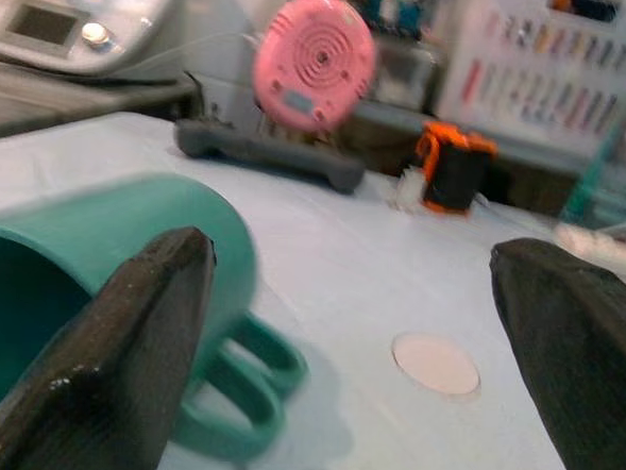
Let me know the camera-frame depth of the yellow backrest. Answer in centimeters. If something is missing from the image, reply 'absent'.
absent

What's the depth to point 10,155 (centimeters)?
35.6 centimetres

